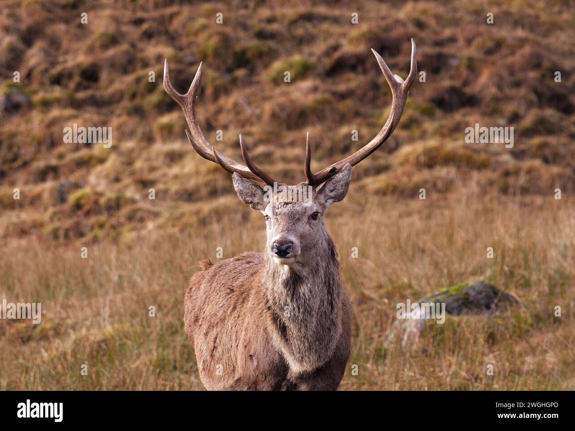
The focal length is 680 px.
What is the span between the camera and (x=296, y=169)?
1894 centimetres

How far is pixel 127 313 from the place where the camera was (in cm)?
812

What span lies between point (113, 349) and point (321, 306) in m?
3.48

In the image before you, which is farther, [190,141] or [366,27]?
[366,27]

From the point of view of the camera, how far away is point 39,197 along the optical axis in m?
18.9

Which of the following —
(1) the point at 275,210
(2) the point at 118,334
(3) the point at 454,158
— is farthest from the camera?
(3) the point at 454,158

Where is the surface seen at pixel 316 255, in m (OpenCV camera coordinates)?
(0.20, 0.27, 4.70)

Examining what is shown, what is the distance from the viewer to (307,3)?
2830 centimetres

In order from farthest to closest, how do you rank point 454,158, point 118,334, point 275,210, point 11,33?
point 11,33 > point 454,158 > point 118,334 > point 275,210

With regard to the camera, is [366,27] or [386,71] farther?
[366,27]

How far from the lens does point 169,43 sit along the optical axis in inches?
1026

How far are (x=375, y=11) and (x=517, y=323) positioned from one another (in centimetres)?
2220

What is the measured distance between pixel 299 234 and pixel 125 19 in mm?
24635

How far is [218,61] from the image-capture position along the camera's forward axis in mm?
24813

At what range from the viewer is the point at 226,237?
9.87 metres

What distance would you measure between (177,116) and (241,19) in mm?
6340

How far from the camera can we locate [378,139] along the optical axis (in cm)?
512

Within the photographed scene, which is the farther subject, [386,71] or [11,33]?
[11,33]

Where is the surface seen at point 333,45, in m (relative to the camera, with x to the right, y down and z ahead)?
(1.70, -6.33, 25.44)

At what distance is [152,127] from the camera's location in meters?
22.2

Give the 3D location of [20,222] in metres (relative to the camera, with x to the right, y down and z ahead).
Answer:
(-6.85, 0.18, 17.52)

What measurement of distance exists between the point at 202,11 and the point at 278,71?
5121 mm
